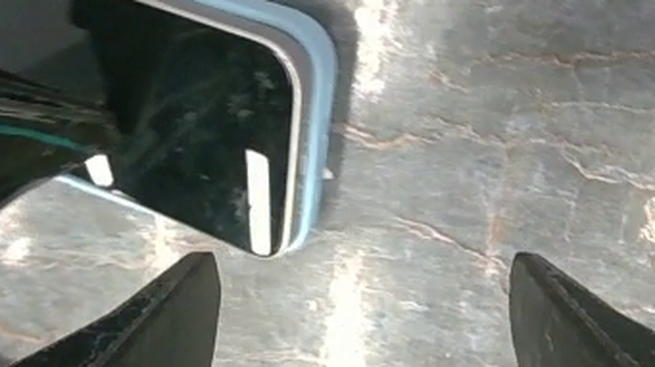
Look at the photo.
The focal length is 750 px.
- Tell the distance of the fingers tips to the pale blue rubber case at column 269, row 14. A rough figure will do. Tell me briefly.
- About 8 cm straight-line.
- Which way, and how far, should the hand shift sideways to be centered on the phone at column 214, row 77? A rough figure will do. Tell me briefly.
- Probably 4 cm left.
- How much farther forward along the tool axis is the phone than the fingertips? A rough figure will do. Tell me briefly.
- Around 7 cm to go.
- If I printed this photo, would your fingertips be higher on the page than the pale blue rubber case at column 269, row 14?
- No.
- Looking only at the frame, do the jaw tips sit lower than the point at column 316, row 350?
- No.
